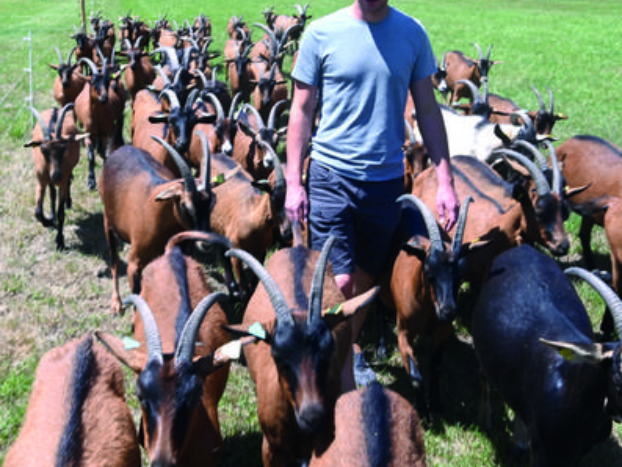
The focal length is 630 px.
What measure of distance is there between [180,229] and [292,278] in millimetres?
2433

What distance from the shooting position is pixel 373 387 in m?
3.85

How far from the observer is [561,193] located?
6808 mm

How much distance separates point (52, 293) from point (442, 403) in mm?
4190

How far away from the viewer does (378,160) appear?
13.5ft

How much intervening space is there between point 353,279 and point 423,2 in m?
48.1

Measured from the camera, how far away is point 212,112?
34.2 feet

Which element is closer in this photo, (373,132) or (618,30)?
(373,132)

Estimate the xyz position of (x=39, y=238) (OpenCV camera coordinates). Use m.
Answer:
(-3.59, 0.08, 8.01)

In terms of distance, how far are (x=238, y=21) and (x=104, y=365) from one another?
60.6 ft

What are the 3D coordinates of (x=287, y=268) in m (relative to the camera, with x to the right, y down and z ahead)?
(-0.19, 0.25, 4.67)

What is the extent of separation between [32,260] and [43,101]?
28.0ft

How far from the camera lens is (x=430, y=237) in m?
5.14

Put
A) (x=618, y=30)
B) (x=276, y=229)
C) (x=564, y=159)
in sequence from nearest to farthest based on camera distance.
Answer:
1. (x=276, y=229)
2. (x=564, y=159)
3. (x=618, y=30)

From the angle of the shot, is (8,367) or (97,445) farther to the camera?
(8,367)

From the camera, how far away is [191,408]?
3432 millimetres

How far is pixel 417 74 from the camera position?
13.5 ft

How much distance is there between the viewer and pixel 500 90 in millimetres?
17383

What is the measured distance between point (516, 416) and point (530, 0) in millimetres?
56273

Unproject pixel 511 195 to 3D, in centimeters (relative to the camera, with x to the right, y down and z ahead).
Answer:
(219, -44, 732)

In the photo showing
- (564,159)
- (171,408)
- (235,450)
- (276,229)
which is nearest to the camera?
(171,408)

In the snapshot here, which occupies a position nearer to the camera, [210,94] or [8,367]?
[8,367]

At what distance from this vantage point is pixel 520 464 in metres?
5.08
